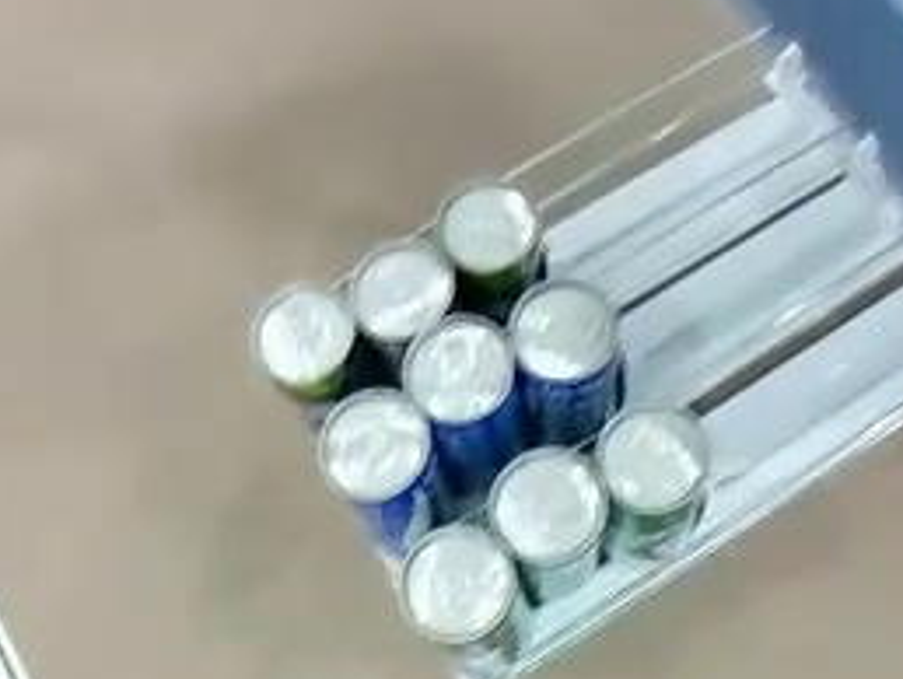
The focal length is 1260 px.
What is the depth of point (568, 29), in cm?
80.8
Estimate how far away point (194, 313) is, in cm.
75.6
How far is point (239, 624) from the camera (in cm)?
69.3
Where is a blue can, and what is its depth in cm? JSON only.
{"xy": [568, 355], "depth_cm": 58.6}
